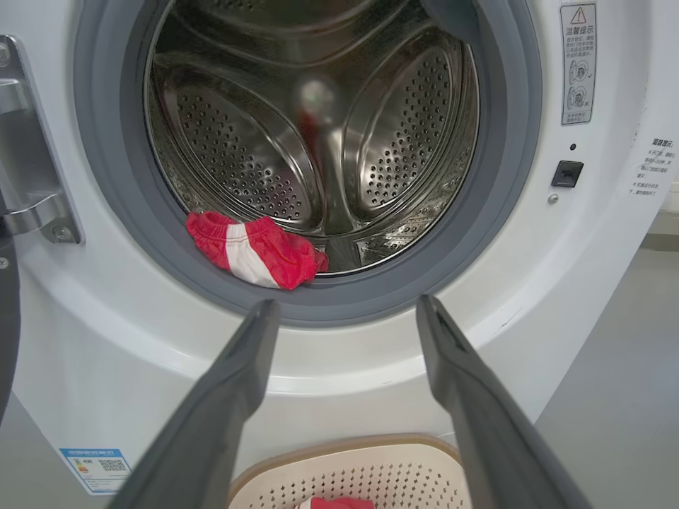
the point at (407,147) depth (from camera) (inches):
21.6
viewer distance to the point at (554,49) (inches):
8.6
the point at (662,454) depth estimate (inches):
20.6
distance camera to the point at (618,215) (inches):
10.7
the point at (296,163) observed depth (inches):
21.1
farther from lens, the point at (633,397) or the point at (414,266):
point at (633,397)
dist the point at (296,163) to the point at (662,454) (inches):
30.2
